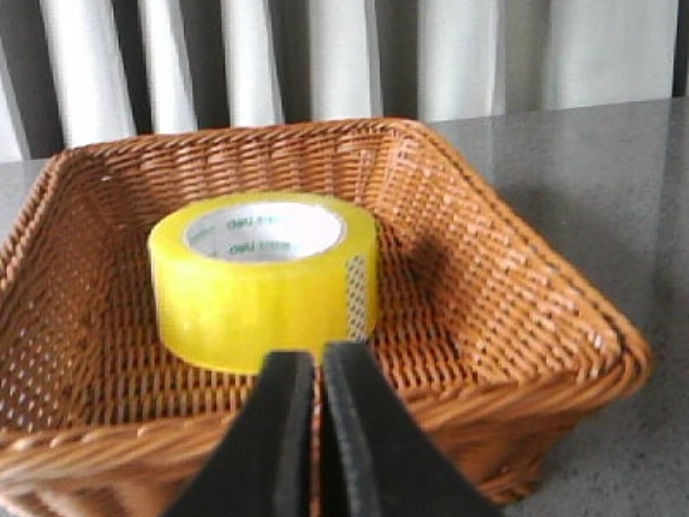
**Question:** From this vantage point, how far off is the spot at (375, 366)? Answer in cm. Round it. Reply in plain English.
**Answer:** The distance from the camera to the spot at (375, 366) is 10 cm.

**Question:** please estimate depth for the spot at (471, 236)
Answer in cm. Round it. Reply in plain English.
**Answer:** In this image, the depth of the spot at (471, 236) is roughly 42 cm.

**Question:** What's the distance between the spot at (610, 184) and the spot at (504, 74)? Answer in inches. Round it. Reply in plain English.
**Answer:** Between the spot at (610, 184) and the spot at (504, 74), the distance is 9 in.

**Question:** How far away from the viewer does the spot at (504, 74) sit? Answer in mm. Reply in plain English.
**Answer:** The spot at (504, 74) sits 803 mm from the camera.

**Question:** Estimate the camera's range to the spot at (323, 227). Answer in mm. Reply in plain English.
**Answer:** The camera sees the spot at (323, 227) at a depth of 429 mm.

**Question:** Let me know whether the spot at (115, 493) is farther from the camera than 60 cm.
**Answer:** Nope

